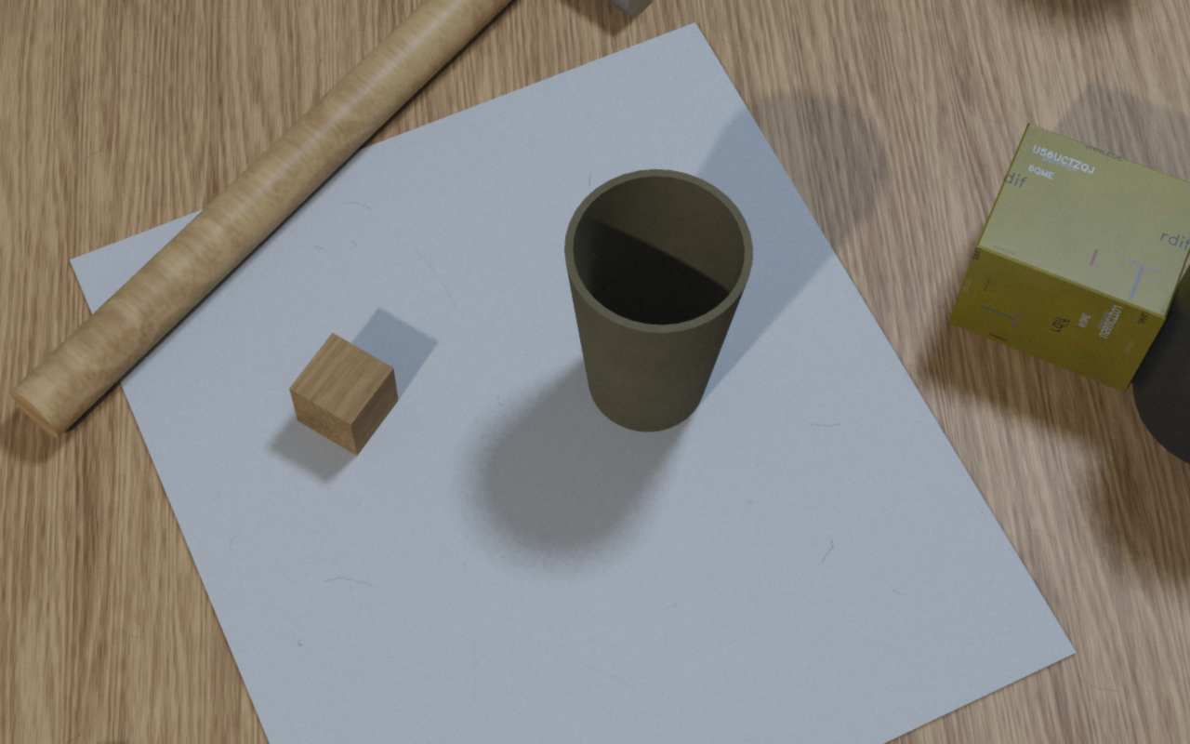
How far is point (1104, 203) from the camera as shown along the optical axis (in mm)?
771

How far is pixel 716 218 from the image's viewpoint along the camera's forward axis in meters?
0.73

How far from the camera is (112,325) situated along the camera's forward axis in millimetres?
781

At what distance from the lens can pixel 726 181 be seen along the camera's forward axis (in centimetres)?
84.4

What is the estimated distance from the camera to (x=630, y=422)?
2.573 ft

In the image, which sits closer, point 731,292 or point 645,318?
point 731,292

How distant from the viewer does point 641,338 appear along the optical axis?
27.67 inches

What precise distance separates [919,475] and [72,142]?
1.224 ft

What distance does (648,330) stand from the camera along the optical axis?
2.287ft

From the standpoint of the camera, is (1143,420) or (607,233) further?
(1143,420)

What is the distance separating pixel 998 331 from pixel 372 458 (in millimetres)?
251

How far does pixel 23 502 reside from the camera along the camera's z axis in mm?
775

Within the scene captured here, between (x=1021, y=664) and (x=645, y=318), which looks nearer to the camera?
(x=1021, y=664)

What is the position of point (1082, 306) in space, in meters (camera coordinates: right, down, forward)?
(0.183, -0.025, 0.766)

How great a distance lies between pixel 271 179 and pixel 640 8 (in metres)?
0.18

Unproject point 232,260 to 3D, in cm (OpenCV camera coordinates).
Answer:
(-14.3, -4.4, 80.7)

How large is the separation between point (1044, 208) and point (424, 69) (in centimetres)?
26.0
